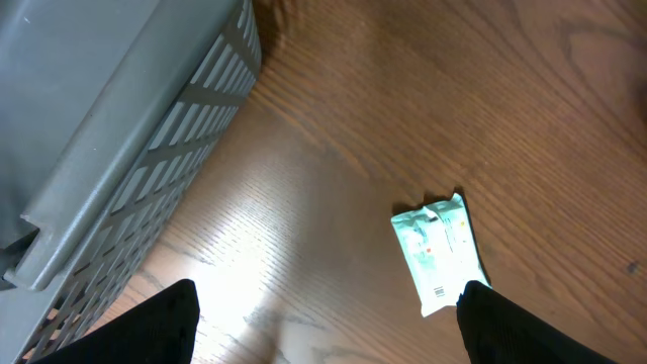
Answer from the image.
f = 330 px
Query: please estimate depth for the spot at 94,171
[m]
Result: Somewhere near 0.110 m.
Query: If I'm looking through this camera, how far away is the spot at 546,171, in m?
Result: About 0.380 m.
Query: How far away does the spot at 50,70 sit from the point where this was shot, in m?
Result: 0.340 m.
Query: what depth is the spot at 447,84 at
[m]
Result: Approximately 0.363 m.
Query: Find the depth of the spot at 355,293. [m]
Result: I'd say 0.398 m.
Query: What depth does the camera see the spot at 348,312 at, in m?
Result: 0.401 m, roughly.
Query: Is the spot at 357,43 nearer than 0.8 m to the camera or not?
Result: Yes.
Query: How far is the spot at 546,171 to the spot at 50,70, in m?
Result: roughly 0.558 m
